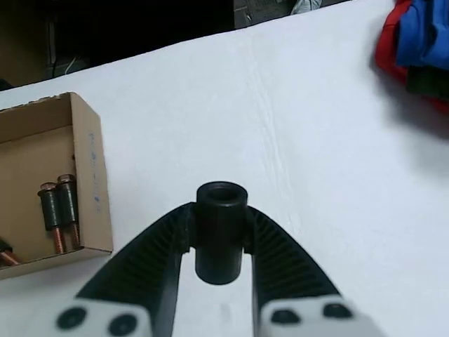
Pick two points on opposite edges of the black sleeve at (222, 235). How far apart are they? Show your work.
Real span ~ 4.3 cm
Endpoints: (221, 284), (225, 181)
Span in pixels = sqrt((225 - 221)**2 + (284 - 181)**2) = 103 px
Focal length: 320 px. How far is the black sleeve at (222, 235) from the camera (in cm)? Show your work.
Depth = focal length * real span / span in pixels = 320 * 4.3 / 103 = 13.4 cm
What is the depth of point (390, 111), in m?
0.32
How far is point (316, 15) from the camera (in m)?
0.37
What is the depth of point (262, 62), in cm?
35.9
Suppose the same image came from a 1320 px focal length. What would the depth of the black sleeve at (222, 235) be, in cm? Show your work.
Depth = focal length * real span / span in pixels = 1320 * 4.3 / 103 = 55.1 cm
